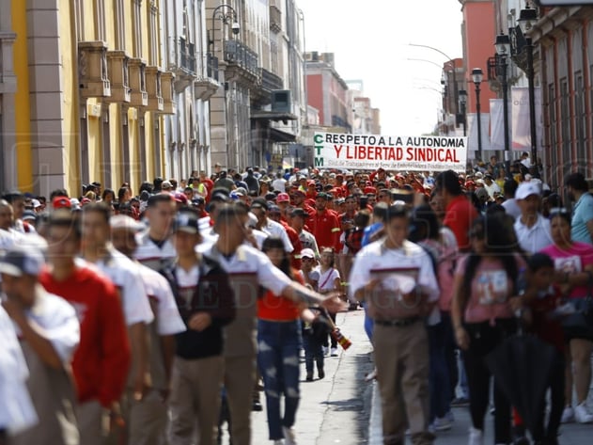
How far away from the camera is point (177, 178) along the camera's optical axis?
151 ft

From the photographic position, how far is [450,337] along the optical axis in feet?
41.3

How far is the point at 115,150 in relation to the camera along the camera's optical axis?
35254mm

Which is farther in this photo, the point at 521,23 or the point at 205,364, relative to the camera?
the point at 521,23

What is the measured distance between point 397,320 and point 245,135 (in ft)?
200

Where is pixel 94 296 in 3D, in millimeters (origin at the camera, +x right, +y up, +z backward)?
(-1097, -403, -8274)

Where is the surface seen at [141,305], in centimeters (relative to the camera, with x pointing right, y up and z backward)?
(-92, -49, -902)

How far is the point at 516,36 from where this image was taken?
4668cm

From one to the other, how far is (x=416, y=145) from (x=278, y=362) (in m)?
19.9

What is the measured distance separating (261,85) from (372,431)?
216 feet

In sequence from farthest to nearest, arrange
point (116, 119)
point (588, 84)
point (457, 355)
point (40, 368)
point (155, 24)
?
point (155, 24), point (116, 119), point (588, 84), point (457, 355), point (40, 368)

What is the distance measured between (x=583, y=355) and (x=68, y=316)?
524 centimetres

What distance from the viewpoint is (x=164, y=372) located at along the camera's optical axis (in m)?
9.74

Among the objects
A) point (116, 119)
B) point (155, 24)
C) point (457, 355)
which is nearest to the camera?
point (457, 355)

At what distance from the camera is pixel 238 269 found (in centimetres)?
1088

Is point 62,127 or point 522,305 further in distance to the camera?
point 62,127

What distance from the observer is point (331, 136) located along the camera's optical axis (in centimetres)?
3291

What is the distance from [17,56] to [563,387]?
19.2 metres

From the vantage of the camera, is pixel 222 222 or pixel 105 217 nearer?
pixel 105 217

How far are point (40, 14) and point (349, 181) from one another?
8.37m

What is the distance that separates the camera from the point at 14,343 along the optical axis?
6.39 metres

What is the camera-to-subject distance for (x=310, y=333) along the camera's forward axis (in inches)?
626

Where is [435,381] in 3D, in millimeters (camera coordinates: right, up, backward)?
(1124, -1283, -12304)
